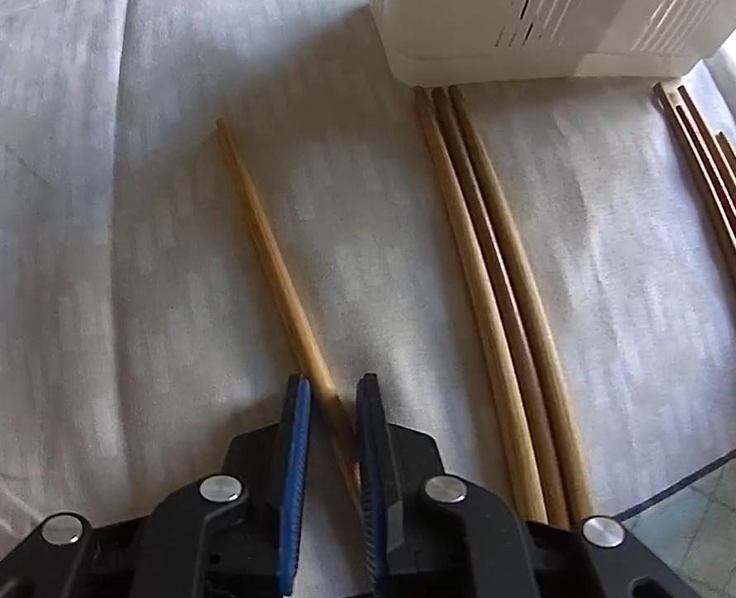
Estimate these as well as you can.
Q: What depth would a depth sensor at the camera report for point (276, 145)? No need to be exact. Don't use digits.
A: fifteen centimetres
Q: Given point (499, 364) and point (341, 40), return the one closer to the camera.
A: point (499, 364)
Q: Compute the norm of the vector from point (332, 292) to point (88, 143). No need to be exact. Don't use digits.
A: ten centimetres
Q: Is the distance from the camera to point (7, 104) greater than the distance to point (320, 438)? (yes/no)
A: yes
